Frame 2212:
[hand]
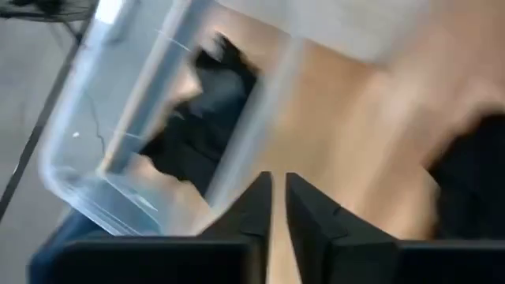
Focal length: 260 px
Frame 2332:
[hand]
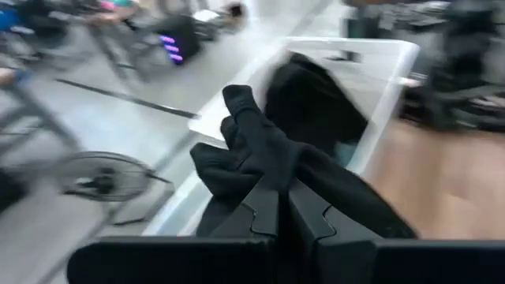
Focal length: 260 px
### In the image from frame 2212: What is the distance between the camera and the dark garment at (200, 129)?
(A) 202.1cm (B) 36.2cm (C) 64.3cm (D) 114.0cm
(B)

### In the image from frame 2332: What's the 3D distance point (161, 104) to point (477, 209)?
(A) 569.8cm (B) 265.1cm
(B)

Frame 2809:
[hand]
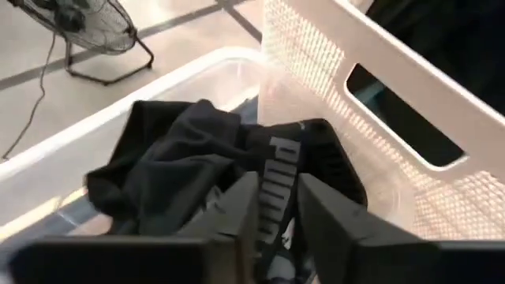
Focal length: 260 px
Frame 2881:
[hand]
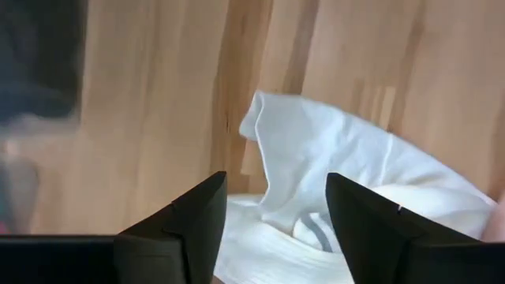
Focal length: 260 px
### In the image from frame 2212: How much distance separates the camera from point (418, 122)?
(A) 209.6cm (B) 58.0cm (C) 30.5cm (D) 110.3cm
(C)

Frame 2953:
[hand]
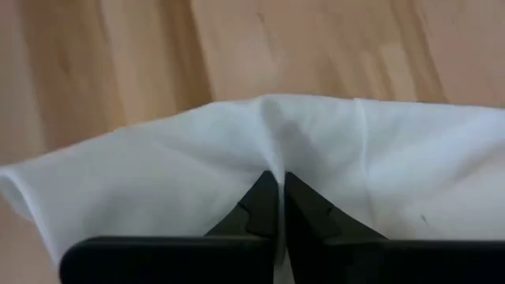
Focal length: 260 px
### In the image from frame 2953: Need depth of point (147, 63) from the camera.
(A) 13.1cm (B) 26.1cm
(A)

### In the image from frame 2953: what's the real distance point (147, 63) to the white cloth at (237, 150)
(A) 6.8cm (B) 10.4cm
(A)

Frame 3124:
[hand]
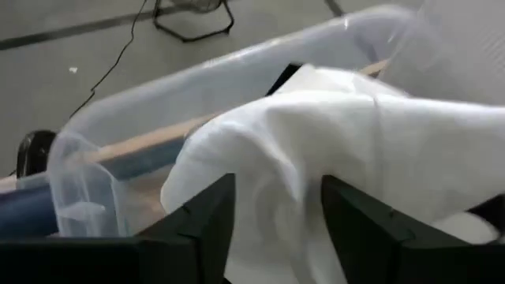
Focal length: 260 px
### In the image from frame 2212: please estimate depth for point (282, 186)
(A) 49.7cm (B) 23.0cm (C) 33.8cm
(C)

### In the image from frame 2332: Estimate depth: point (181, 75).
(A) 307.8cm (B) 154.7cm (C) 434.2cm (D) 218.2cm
(A)

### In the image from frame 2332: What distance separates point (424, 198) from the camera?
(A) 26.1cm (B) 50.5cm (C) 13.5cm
(B)

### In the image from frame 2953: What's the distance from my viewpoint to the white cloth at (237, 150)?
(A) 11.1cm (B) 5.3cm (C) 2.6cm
(A)

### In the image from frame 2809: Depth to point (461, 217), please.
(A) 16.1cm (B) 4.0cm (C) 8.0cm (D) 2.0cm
(A)

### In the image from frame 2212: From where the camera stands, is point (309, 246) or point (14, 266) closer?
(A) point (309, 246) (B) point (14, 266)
(A)

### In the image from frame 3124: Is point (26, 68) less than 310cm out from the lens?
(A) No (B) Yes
(B)

